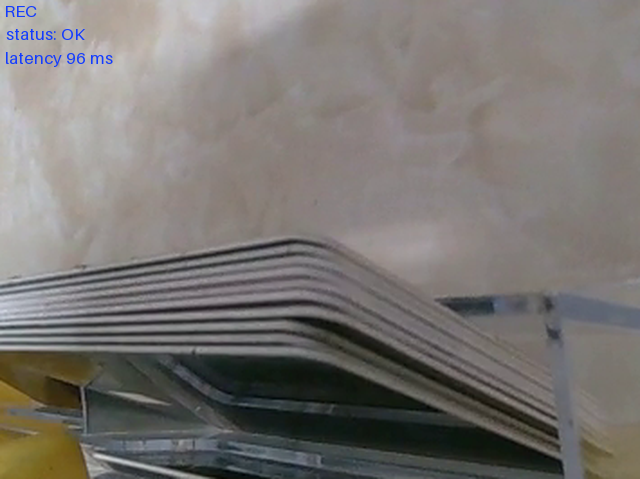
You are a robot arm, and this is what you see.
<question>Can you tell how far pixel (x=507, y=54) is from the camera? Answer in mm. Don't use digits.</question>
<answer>One hundred seventy-seven millimetres</answer>
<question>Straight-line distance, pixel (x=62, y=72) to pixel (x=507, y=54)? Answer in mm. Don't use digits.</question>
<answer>Two hundred seventy-two millimetres</answer>
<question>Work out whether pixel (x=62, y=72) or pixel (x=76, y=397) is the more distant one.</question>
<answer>Pixel (x=62, y=72)</answer>
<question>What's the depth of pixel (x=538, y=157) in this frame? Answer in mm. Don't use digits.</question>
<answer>One hundred seventy-one millimetres</answer>
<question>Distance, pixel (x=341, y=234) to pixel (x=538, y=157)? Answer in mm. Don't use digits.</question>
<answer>Seventy-three millimetres</answer>
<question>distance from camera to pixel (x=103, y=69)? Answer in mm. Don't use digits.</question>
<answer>Three hundred forty-two millimetres</answer>
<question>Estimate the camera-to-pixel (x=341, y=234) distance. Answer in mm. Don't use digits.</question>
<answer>Two hundred twenty-four millimetres</answer>
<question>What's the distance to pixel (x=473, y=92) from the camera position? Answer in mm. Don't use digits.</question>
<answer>One hundred eighty-five millimetres</answer>
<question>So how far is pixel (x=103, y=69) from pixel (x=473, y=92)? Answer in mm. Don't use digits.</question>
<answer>Two hundred fifteen millimetres</answer>
